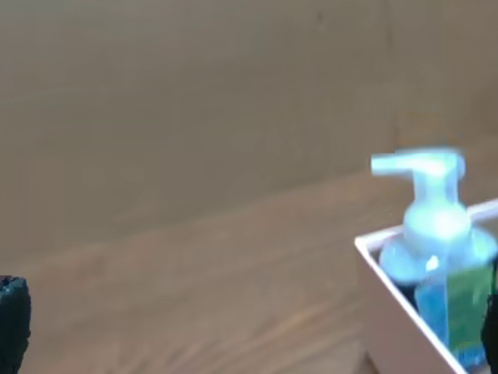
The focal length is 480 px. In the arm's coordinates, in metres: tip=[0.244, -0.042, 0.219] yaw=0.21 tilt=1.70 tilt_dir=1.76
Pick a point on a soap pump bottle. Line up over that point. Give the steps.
Soap pump bottle: pixel (438, 261)
Going straight down, the gripper lands: below the image
Error right in the image ≈ 0.100 m
Error up in the image ≈ 0.184 m
Image right, in the arm's axes = (cos(yaw), sin(yaw)) = (cos(0.21), sin(0.21)) = (0.978, 0.208)
Image up, in the arm's axes = (-sin(yaw), cos(yaw)) = (-0.208, 0.978)
Move = error right × image right + error up × image up = 0.100 × (0.978, 0.208) + 0.184 × (-0.208, 0.978) = (0.060, 0.201) m
Target = tip + move = (0.244, -0.042) + (0.060, 0.201) = (0.304, 0.159) m
Length of the move = √(0.060² + 0.201²) = 0.210 m
Lined up already (within 0.02 m)? 0.210 ≥ 0.02, so no
